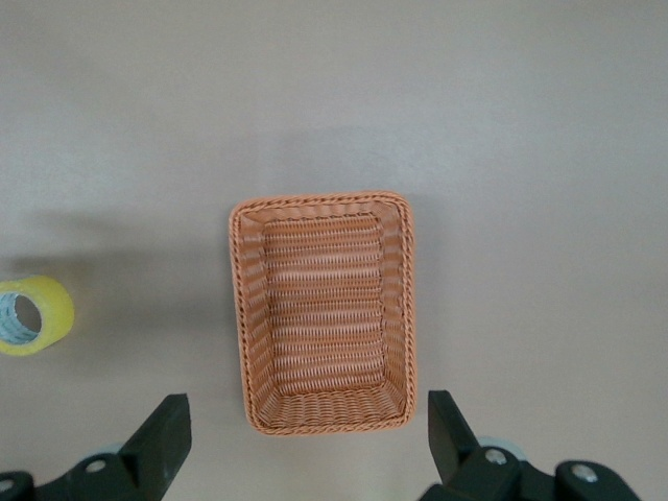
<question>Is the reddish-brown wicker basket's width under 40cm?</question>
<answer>Yes</answer>
